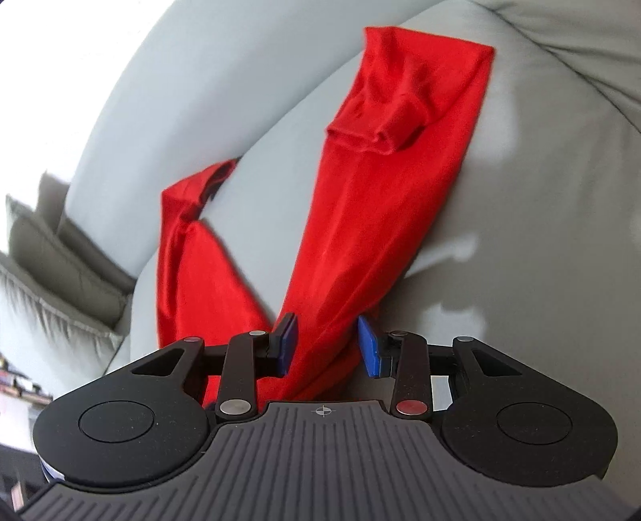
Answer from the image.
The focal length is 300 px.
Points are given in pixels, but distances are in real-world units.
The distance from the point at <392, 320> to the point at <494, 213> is 4.1 inches.
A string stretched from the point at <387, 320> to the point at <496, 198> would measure 4.6 inches.
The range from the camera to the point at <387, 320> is 8.0 inches.
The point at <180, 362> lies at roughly 2.9 inches from the camera.
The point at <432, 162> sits 8.0 inches from the camera.
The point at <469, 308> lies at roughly 6.7 inches from the camera.
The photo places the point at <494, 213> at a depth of 7.1 inches.
